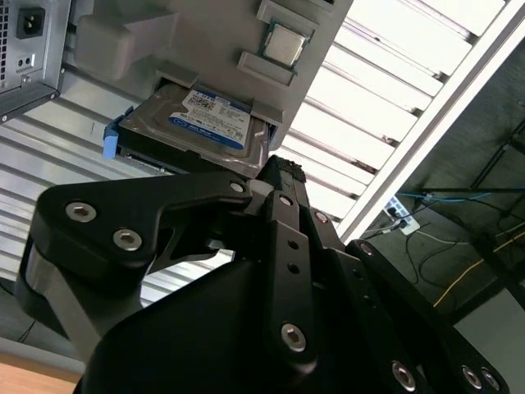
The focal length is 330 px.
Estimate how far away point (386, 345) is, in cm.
7.1
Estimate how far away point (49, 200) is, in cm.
7.2
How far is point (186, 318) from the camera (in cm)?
6.5
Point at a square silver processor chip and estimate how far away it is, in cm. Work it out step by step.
Position in the image: (285, 44)
Endpoints: (266, 38), (300, 52)
Size in the image = sqrt((300 - 266)^2 + (52 - 38)^2) = 37 px
Real size ≈ 3.4 cm
Distance = focal length * real size / size in the image = 330 * 3.4 / 37 = 30.3 cm
